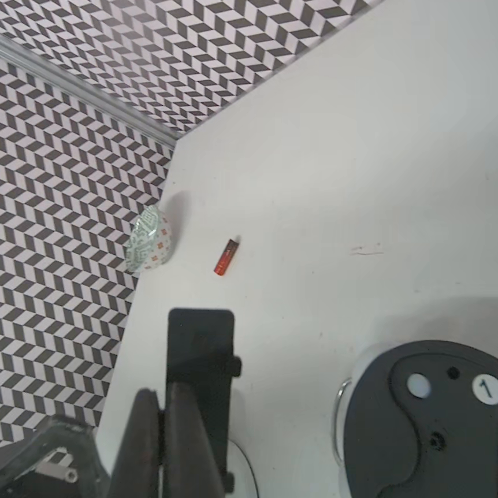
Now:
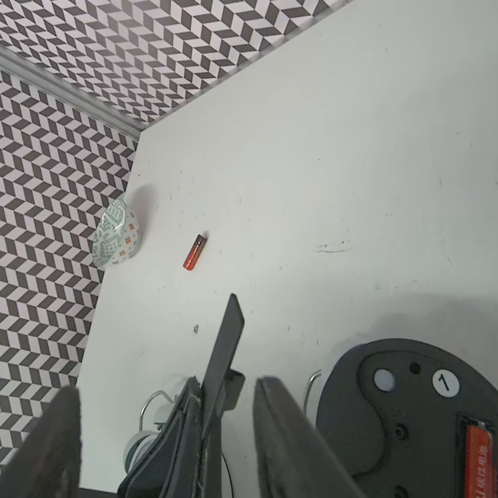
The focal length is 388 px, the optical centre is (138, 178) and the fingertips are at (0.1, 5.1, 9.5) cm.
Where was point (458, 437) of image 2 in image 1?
out of view
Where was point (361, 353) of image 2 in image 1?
[393, 356]
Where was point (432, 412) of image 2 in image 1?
[472, 421]
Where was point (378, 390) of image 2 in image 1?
[412, 396]
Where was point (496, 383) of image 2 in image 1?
out of view
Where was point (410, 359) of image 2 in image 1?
[448, 363]
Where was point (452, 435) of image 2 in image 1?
[495, 447]
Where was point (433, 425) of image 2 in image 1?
[473, 435]
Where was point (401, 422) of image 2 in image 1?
[437, 431]
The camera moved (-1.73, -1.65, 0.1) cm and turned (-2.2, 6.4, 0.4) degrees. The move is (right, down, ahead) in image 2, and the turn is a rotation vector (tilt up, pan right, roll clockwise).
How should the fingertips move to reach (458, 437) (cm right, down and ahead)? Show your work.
In image 1: out of view, so can't triangulate
Depth by eye ≈ 19.9 cm
Right of the camera ≈ 16.4 cm
Down from the camera ≈ 12.4 cm
Offset = (right, down, depth) - fingertips = (16.4, 12.4, 19.9) - (0.1, 5.1, 9.5) = (16.3, 7.3, 10.4) cm
Between the fingers? no
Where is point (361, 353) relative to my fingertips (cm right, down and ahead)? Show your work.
In image 1: (393, 356)
Lens distortion: small
Without the rotation = (393, 356) rotated by (2.2, -6.4, -0.4) degrees = (333, 326)
Shift in x = 333 - 361 = -28 px
Pixels from centre = 333 - 138 = 195 px
Depth = (focal length · move right - pixels from centre · move ahead) / shift = (388 · (-1.73) - 195 · 0.1) / (-28) = (-671.24 - 19.5) / (-28) = -690.74 / (-28) = 24.7 cm
Right of the camera ≈ 14.2 cm
Down from the camera ≈ 10.3 cm
Offset = (right, down, depth) - fingertips = (14.2, 10.3, 24.7) - (0.1, 5.1, 9.5) = (14.1, 5.2, 15.2) cm
Between the fingers? no
